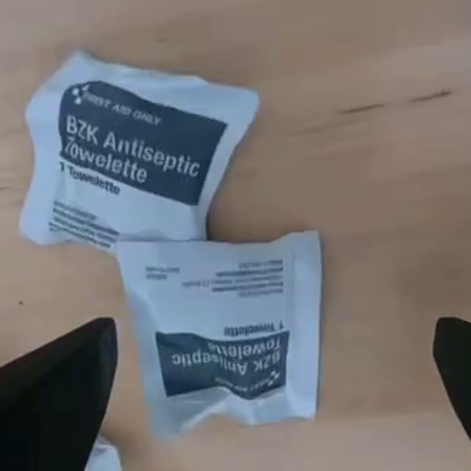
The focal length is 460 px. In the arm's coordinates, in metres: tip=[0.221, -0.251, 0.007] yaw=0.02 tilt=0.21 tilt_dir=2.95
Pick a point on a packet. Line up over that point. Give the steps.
Packet: pixel (224, 299)
Where the gripper would land: (286, 326)
Error right in the image ≈ -0.015 m
Error up in the image ≈ 0.007 m
Image right, in the arm's axes = (cos(yaw), sin(yaw)) = (cos(0.02), sin(0.02)) = (1.000, 0.020)
Image up, in the arm's axes = (-sin(yaw), cos(yaw)) = (-0.020, 1.000)
Move = error right × image right + error up × image up = -0.015 × (1.000, 0.020) + 0.007 × (-0.020, 1.000) = (-0.015, 0.007) m
Target = tip + move = (0.221, -0.251) + (-0.015, 0.007) = (0.206, -0.244) m
Distance to move = √((-0.015)² + 0.007²) = 0.017 m
Lined up before moving (within 0.02 m)? 0.017 < 0.02, so yes
